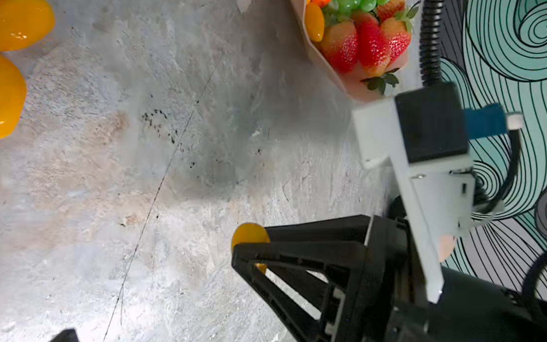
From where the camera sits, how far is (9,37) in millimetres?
146

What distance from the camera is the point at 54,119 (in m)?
0.181

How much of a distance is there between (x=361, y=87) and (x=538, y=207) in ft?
1.751

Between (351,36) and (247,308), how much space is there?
10.78 inches

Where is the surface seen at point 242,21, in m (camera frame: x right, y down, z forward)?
(-0.030, -0.127, 0.295)

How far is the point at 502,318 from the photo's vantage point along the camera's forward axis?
6.47 inches

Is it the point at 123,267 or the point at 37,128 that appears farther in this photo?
the point at 123,267

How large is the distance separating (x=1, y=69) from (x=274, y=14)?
0.813 feet

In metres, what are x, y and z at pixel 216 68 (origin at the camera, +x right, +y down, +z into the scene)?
(-0.050, -0.081, 0.275)

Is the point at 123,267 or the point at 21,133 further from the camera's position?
the point at 123,267

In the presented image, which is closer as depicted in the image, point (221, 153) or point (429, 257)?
point (429, 257)

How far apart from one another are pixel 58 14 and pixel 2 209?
0.353 ft

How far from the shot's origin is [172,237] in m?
0.250

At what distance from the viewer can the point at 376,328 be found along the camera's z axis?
15.5 cm

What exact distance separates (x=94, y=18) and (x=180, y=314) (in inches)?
8.20

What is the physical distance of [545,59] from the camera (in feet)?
2.213

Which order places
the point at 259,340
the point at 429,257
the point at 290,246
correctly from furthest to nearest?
the point at 259,340 → the point at 290,246 → the point at 429,257

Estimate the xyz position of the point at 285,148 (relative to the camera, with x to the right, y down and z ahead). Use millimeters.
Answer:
(11, -23, 356)

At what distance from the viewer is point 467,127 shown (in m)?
0.161

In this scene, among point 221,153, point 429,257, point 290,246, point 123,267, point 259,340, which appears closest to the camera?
point 429,257

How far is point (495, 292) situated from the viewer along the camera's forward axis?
17.4cm

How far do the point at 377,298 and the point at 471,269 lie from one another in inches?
27.97

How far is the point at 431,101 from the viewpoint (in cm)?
15.5
